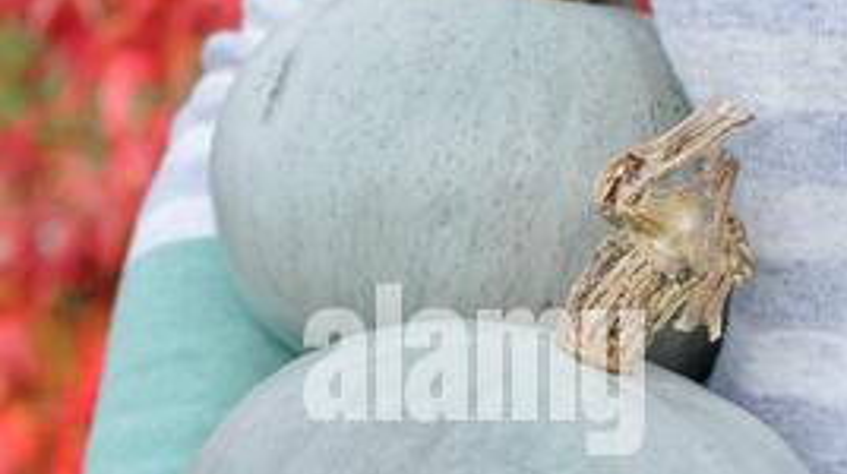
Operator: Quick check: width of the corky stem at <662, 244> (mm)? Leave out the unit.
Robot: 44
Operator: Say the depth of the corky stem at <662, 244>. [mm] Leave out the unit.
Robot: 988
